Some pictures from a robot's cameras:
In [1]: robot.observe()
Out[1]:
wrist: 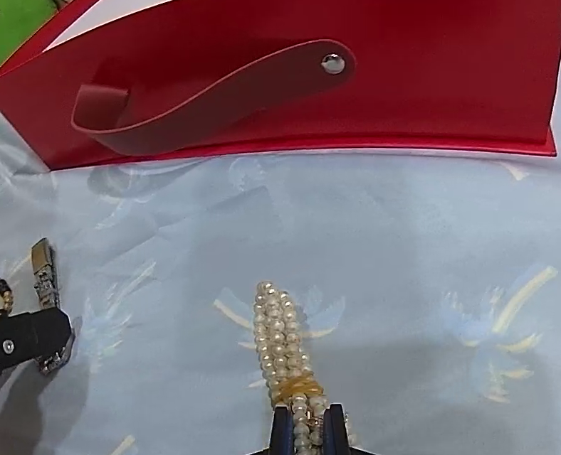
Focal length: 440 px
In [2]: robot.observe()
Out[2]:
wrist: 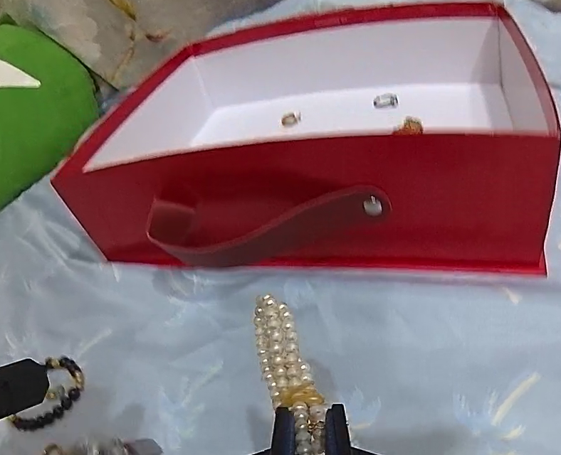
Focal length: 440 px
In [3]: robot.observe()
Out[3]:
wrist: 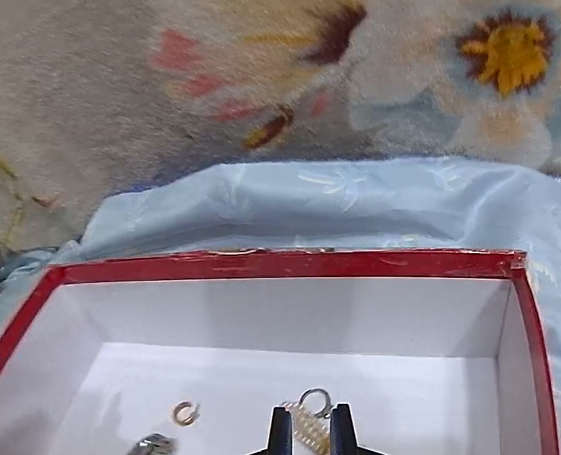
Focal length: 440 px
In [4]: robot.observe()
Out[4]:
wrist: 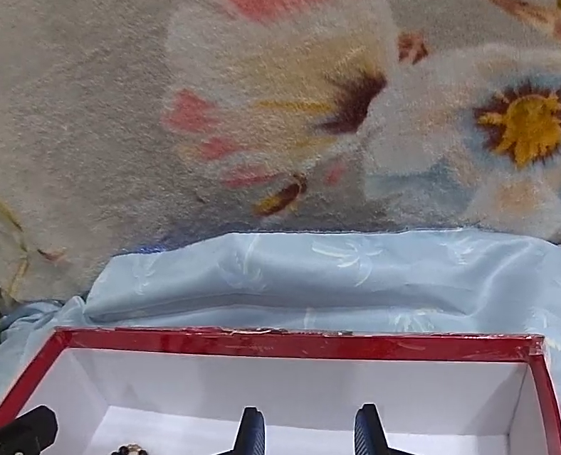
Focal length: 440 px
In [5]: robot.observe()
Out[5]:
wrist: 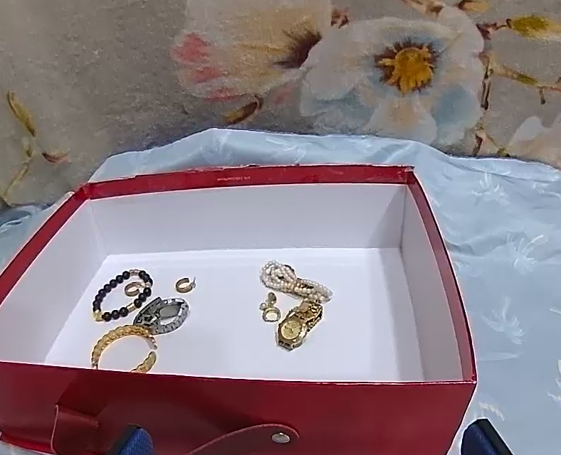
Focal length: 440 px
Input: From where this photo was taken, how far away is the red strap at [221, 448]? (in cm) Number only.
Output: 20.4
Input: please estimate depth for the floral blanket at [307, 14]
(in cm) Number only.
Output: 43.2
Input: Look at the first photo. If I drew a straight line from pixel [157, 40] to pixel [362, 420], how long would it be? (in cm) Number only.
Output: 18.2
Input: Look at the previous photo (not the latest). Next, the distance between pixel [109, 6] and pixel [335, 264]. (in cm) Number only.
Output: 24.8
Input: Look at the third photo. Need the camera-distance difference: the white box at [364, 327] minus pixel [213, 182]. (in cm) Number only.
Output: -7.4
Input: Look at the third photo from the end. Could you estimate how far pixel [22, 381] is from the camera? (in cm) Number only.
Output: 26.6
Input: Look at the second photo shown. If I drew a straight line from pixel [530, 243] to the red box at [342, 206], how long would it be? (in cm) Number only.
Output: 10.5
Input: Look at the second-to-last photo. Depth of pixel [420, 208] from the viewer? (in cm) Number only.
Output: 33.7
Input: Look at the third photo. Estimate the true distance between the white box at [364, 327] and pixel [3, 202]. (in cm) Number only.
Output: 43.1
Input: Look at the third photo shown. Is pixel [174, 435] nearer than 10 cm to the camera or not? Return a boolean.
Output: false
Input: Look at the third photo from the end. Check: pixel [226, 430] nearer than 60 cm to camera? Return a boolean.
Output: true
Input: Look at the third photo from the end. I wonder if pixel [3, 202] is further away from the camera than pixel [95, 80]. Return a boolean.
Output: true
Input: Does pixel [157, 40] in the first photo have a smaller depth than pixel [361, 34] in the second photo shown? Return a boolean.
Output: true
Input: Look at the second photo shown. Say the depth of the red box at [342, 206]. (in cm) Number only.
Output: 23.1
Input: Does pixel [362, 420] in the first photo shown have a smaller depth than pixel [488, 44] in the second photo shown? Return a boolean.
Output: true
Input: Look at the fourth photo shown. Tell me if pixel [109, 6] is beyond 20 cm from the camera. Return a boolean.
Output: true
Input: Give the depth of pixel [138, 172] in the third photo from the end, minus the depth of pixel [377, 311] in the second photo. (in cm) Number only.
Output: 19.0
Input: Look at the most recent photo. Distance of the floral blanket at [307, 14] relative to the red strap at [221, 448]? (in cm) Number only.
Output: 41.4
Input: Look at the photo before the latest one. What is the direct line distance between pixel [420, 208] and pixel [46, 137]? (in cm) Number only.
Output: 31.9
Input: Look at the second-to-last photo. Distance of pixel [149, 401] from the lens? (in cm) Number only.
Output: 31.0
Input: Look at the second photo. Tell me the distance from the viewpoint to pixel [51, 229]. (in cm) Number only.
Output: 43.0
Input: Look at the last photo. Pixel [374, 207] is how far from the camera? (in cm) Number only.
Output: 40.6
